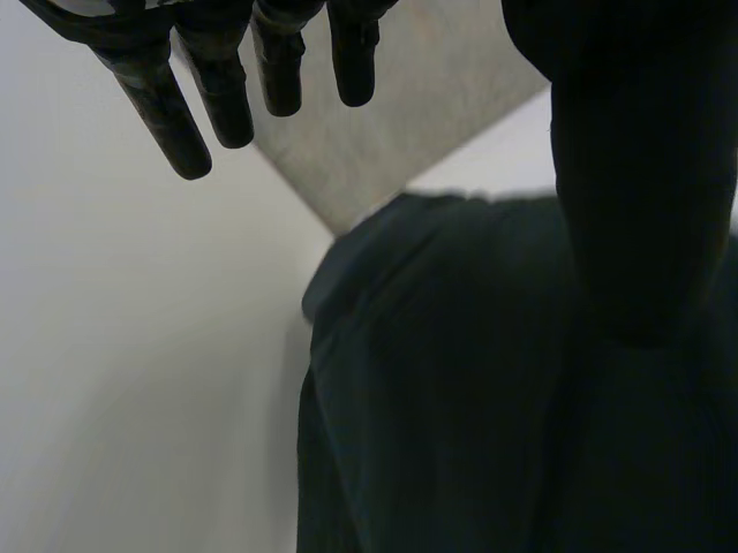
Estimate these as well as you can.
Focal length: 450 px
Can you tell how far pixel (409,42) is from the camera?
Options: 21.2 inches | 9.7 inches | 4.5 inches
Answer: 21.2 inches
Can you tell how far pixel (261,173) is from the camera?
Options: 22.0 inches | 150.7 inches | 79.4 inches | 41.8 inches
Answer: 22.0 inches
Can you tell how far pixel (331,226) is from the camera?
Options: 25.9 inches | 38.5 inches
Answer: 25.9 inches
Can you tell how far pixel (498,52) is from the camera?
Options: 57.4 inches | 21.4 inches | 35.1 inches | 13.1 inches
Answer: 21.4 inches
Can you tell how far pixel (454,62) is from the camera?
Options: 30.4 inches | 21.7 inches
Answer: 21.7 inches
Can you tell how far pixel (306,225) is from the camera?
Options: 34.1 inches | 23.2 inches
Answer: 23.2 inches
